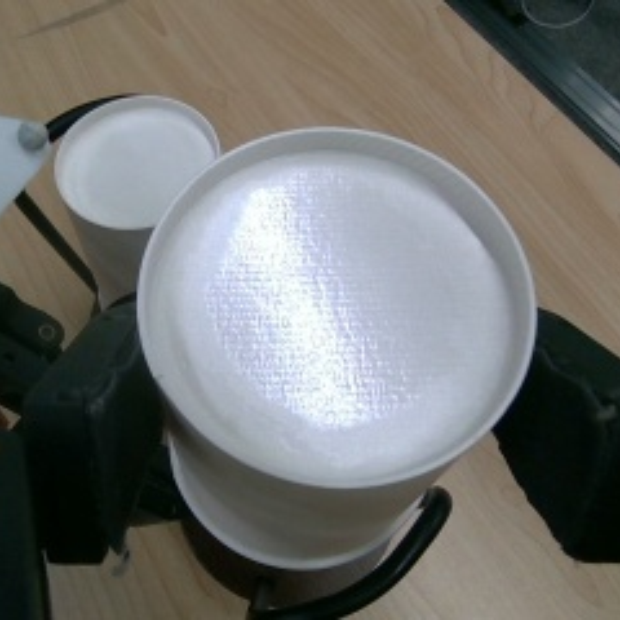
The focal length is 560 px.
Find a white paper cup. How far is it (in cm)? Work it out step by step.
Location: (339, 293)
Edge pixels: (176, 201), (452, 462)
Apparent size = sqrt((452 - 176)^2 + (462 - 201)^2) = 380 px
Actual size ≈ 5.3 cm
Depth = focal length * actual size / apparent size = 560 * 5.3 / 380 = 7.8 cm
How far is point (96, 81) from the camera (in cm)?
39.5
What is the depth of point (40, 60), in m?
0.404
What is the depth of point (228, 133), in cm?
37.4
